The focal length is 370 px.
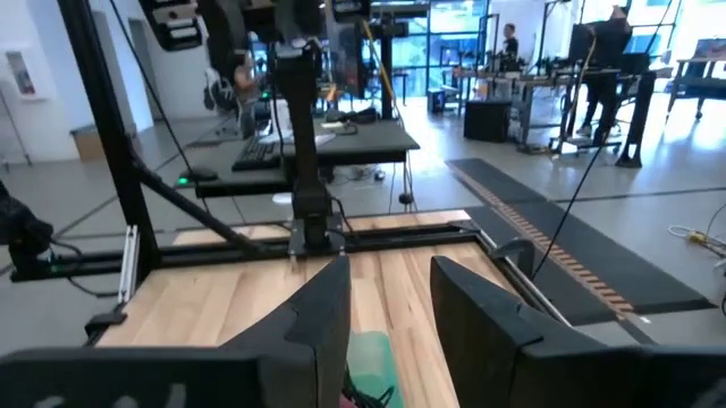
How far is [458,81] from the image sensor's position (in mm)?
5353

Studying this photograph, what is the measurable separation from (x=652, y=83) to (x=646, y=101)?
0.182m

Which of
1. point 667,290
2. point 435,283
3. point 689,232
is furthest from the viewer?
point 689,232

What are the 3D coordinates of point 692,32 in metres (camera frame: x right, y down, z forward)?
(4.283, -2.252, 4.700)

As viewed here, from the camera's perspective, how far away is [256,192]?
1121mm

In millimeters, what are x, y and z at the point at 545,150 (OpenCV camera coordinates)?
(2157, -661, 4274)

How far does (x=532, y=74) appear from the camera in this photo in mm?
4652

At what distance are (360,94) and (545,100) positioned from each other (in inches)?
166.20

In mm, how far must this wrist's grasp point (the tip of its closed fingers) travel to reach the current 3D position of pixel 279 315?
48

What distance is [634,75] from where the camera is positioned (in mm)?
3770

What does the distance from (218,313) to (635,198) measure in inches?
140.13

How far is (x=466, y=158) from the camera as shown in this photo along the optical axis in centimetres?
424.1

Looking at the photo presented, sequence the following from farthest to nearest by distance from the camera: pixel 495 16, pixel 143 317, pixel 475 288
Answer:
pixel 495 16 → pixel 143 317 → pixel 475 288

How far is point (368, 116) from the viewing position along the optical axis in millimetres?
1520

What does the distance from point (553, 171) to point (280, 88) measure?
3.679 m

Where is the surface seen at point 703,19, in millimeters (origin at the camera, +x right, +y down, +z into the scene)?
(4334, -2361, 4608)

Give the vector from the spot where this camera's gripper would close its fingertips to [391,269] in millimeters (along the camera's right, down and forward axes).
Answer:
(53, 110, 644)

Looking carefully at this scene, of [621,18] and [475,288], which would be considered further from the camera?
[621,18]

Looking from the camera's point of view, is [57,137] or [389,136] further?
[57,137]

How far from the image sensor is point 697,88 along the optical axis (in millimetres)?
4711

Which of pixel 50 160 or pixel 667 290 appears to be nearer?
pixel 667 290

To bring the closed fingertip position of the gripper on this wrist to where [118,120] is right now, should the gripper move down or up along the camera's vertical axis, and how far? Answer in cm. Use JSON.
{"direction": "up", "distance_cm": 17.7}

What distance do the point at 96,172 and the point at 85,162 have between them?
2.178 ft

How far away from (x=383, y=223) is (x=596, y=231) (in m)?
2.325

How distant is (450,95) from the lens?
17.879ft

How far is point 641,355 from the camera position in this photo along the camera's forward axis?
0.038 metres

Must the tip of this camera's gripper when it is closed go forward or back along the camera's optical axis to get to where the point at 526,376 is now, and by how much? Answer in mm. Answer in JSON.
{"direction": "back", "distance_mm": 51}
